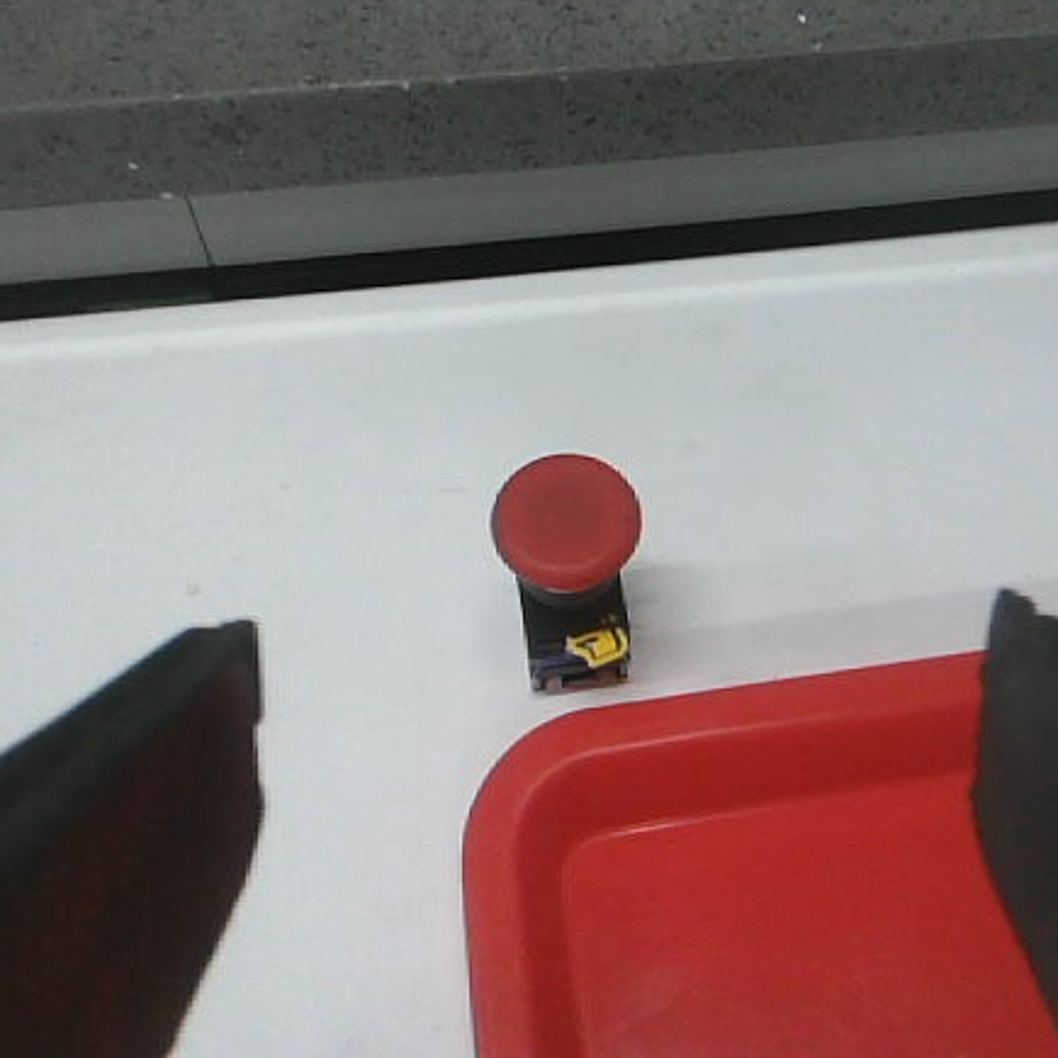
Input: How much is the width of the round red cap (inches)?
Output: 1.5 inches
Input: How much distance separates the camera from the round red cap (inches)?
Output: 11.9 inches
